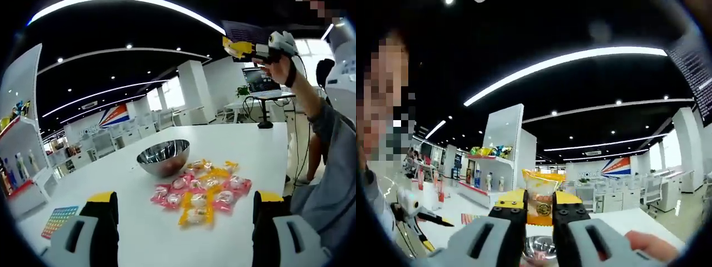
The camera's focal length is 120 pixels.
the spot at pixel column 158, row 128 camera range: 296 cm
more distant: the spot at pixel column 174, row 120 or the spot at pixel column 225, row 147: The spot at pixel column 174, row 120
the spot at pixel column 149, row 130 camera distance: 272 cm
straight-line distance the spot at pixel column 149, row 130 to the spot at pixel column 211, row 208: 261 cm
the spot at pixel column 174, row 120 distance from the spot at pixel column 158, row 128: 50 cm
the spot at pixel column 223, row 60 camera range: 431 cm
